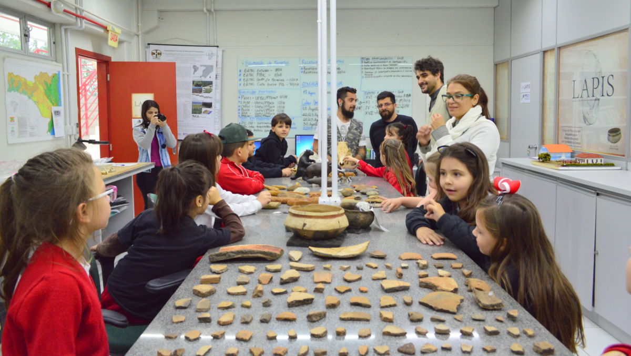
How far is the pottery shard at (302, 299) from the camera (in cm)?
120.2
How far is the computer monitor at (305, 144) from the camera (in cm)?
619.1
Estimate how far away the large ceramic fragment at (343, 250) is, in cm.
158.0
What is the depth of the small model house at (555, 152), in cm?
382.0
